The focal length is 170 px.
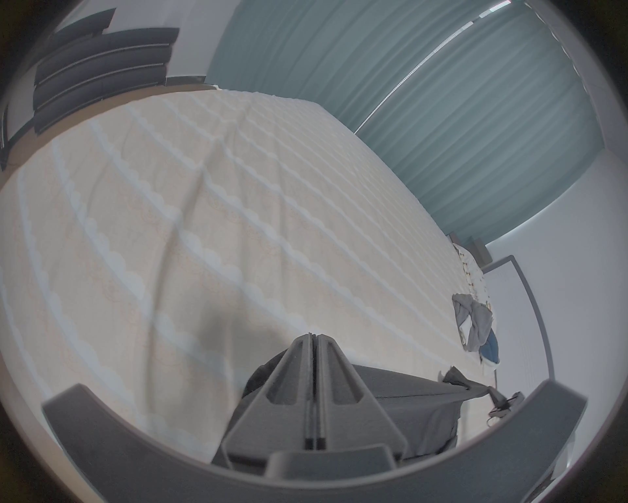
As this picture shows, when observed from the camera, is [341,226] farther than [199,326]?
Yes

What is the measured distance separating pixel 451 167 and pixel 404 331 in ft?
5.049

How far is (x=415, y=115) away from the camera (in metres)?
0.944

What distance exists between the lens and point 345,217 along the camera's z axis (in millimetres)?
339

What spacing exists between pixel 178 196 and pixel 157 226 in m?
0.047

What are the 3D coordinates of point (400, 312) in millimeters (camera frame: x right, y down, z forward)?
(171, 119, 298)

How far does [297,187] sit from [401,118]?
4.446ft

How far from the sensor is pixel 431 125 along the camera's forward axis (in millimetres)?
949

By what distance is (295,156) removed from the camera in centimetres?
35.0

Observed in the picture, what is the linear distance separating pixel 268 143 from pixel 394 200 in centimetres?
54.4

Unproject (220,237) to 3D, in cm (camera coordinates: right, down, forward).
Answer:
(-10.2, -1.6, 17.2)

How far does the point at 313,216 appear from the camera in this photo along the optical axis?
0.280 meters

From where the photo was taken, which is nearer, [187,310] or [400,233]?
[187,310]

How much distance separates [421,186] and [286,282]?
1.599 metres

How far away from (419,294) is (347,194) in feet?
1.026

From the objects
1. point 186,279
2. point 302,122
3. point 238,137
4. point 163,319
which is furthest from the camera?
point 302,122

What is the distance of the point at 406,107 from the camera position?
935mm

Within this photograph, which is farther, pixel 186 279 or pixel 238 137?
pixel 238 137

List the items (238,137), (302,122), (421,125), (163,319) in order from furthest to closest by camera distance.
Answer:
(421,125), (302,122), (238,137), (163,319)

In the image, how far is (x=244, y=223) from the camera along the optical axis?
19.8cm

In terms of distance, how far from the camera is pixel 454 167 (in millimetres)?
1073

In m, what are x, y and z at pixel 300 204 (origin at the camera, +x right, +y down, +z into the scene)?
(-0.020, -0.079, 0.278)

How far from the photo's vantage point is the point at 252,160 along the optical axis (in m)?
0.262
